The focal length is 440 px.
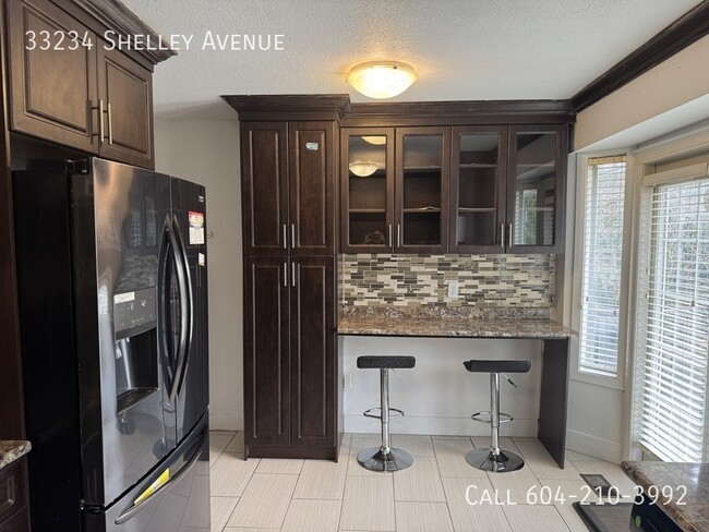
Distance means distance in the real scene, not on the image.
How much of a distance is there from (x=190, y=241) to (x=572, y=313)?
2.55 metres

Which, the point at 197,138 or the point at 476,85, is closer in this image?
the point at 476,85

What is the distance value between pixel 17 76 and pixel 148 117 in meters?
0.73

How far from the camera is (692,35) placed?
1800 millimetres

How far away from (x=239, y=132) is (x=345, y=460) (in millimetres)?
2353

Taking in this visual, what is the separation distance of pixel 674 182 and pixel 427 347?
1.85m

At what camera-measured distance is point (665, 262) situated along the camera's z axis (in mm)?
2559

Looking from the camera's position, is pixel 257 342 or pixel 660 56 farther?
pixel 257 342

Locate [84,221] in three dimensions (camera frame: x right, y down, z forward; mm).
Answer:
(-788, -129, 1287)

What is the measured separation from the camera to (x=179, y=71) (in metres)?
2.29

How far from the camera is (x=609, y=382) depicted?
2.91m

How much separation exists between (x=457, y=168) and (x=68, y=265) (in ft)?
7.67

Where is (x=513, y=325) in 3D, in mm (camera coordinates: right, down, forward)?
(1094, 410, 3039)

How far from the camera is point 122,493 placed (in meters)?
1.41

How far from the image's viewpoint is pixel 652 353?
2654 mm

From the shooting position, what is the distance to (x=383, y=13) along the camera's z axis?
1.70 m

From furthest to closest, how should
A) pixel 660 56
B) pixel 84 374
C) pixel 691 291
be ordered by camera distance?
pixel 691 291
pixel 660 56
pixel 84 374

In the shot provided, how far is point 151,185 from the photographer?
1525mm

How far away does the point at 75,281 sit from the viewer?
51.3 inches

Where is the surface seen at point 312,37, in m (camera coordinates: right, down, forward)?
(-0.18, -0.99, 1.90)

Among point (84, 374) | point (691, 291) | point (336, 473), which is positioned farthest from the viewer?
point (336, 473)

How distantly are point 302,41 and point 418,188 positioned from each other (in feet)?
4.43

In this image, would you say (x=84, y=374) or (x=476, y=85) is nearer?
(x=84, y=374)
